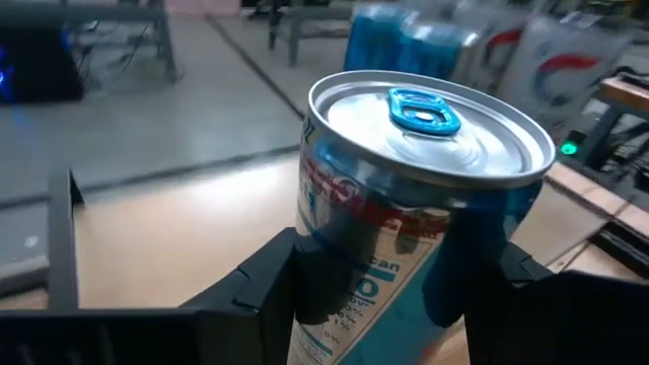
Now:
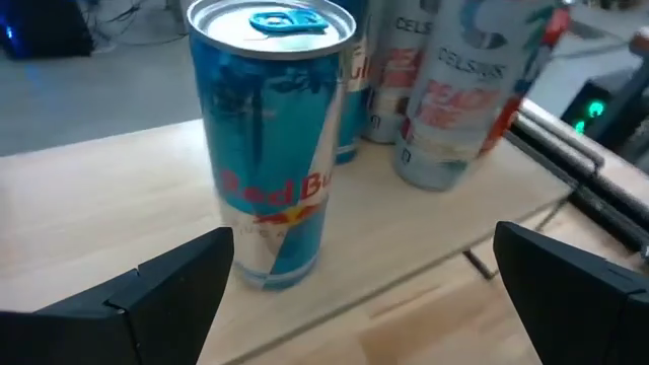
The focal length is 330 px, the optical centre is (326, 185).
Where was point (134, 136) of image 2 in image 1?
[217, 181]
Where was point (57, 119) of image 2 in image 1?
[47, 163]
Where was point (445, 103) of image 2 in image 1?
hidden
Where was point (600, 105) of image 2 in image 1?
[572, 145]
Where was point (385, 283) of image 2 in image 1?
hidden
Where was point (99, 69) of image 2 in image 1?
[92, 113]
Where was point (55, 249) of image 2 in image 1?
[178, 289]
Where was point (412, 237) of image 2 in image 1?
hidden
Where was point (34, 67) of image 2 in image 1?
[25, 112]
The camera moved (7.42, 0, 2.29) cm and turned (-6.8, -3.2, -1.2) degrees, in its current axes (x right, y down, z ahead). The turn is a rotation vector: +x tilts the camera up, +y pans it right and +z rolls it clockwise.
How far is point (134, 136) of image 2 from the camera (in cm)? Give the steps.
Match in image 1: (217, 181)
Lens distortion: small
With the camera's turn undone = (217, 181) rotated by (6.8, 3.2, 1.2) degrees = (237, 140)
Shift in x = 237 - 134 = 103 px
Pixels from centre = 237 - 326 = -89 px
Depth = (focal length * move right - pixels from centre * move ahead) / shift = (330 * 7.42 - (-89) * 2.29) / 103 = (2448.6 - (-203.81)) / 103 = 2652.41 / 103 = 25.8 cm
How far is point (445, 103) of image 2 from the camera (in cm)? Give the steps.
Match in image 1: hidden, so can't triangulate
Depth by eye ≈ 19.5 cm
